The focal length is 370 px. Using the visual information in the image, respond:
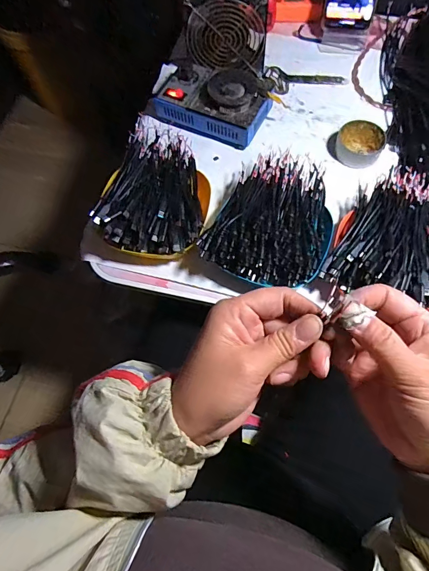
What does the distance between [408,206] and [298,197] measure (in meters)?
0.122

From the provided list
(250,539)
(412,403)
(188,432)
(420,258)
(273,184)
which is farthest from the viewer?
(273,184)

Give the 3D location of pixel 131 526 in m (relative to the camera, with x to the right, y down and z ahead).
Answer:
(-0.056, 0.162, 0.250)

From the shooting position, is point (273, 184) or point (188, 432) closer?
point (188, 432)

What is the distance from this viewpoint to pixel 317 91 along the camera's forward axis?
1.918ft

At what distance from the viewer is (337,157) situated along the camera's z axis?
528 mm

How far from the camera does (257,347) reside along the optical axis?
24.2 cm

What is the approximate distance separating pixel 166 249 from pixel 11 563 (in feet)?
1.009

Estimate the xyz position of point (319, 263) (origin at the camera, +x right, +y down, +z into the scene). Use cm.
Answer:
(12.1, -2.5, 42.6)

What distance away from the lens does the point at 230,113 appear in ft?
1.727

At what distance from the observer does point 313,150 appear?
0.532 m

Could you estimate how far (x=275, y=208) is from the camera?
0.438m

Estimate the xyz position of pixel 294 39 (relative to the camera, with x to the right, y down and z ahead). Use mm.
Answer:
(136, -418, 640)

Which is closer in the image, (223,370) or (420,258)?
(223,370)

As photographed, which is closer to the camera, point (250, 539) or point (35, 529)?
point (35, 529)

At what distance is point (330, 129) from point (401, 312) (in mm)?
391

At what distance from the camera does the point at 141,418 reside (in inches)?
9.78

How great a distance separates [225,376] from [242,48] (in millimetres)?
530

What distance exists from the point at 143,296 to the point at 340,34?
55.9 centimetres

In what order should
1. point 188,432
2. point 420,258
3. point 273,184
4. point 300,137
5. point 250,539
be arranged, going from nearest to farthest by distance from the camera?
point 188,432
point 250,539
point 420,258
point 273,184
point 300,137

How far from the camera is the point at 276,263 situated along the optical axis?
0.411m

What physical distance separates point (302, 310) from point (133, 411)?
0.131 m

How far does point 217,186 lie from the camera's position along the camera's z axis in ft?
1.688
